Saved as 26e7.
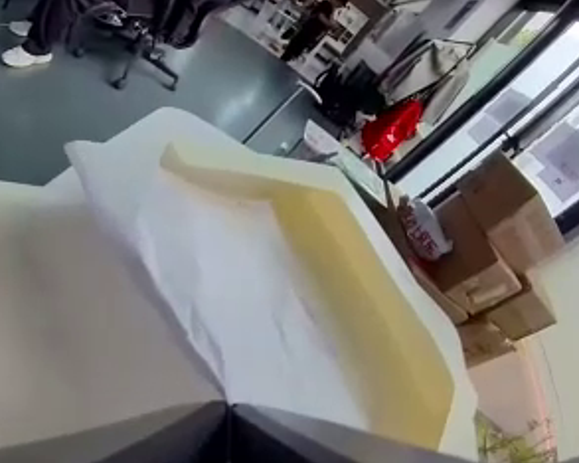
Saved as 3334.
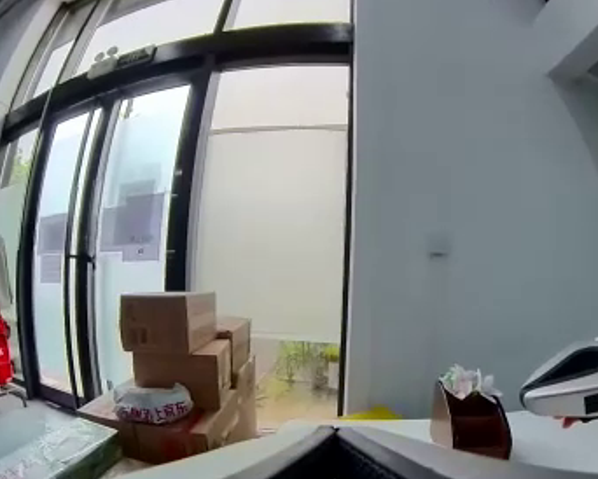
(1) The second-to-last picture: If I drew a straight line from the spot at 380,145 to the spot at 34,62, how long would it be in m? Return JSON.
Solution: {"value_m": 2.49}
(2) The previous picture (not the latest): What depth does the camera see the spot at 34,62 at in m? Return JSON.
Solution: {"value_m": 1.09}
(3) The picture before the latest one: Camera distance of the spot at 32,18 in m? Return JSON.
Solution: {"value_m": 1.03}
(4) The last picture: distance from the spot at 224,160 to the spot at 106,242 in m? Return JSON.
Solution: {"value_m": 0.95}
